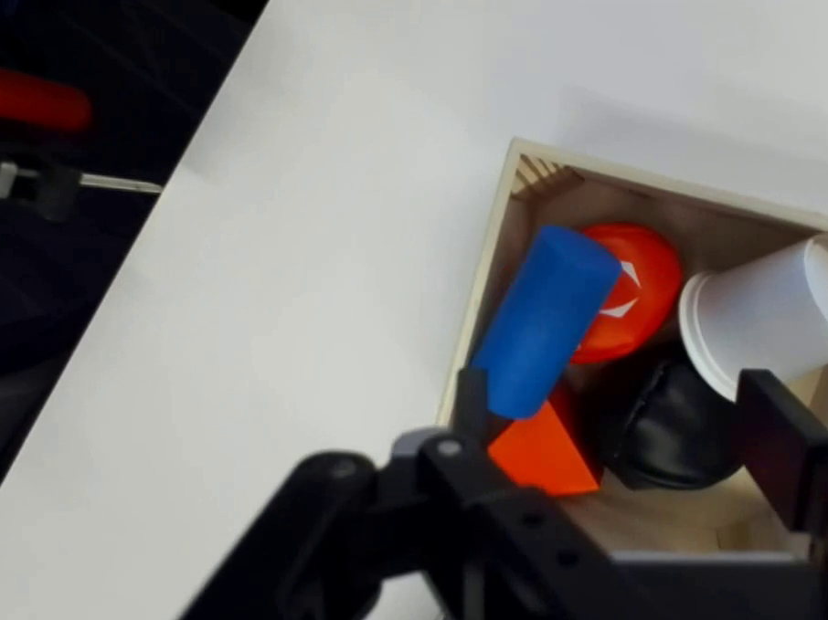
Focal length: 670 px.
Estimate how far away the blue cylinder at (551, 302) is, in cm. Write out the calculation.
Physical span: about 6.4 cm
Edge pixels: (492, 411), (587, 238)
Span in the image = sqrt((587 - 492)^2 + (411 - 238)^2) = 197 px
Distance from the camera = focal length * physical span / span in the image = 670 * 6.4 / 197 = 21.8 cm
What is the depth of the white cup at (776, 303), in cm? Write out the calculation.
Physical span: about 3.9 cm
Edge pixels: (762, 258), (800, 375)
Span in the image = sqrt((800 - 762)^2 + (375 - 258)^2) = 123 px
Distance from the camera = focal length * physical span / span in the image = 670 * 3.9 / 123 = 21.2 cm
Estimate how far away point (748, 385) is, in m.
0.15
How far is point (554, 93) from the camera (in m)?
0.27
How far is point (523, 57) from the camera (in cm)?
27.4
